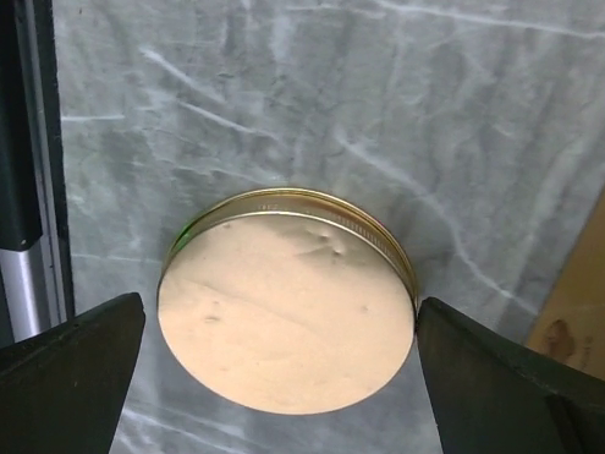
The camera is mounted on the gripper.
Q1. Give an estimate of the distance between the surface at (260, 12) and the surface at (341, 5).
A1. 0.8 inches

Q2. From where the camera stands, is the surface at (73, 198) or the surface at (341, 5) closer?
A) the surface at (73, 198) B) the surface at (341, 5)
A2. B)

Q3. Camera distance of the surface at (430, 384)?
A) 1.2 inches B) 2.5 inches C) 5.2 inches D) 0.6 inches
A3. C)

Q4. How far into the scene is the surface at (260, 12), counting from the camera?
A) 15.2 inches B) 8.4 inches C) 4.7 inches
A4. C)

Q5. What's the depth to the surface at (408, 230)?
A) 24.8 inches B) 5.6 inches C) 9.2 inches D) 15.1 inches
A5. B)

